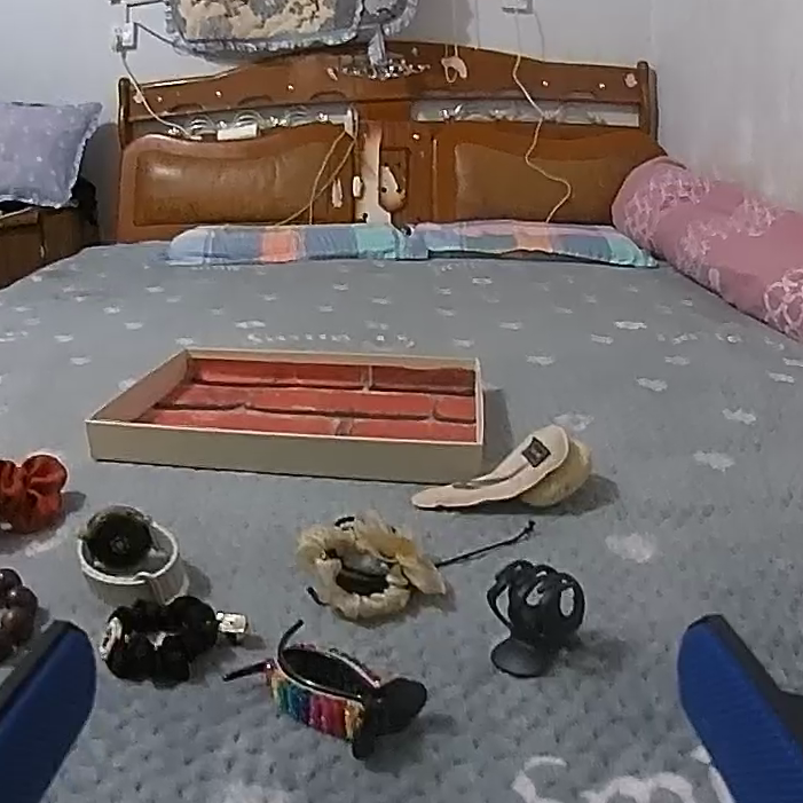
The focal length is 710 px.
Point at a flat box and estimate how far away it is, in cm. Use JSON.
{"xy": [267, 454], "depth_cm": 54.0}
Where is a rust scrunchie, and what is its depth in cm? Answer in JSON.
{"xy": [9, 496], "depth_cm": 43.4}
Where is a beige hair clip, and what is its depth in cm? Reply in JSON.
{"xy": [513, 479], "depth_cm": 49.0}
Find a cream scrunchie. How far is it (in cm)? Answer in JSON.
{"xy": [370, 563], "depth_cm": 39.6}
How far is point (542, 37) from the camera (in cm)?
206.1
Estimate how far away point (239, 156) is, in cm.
207.9
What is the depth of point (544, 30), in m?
2.051
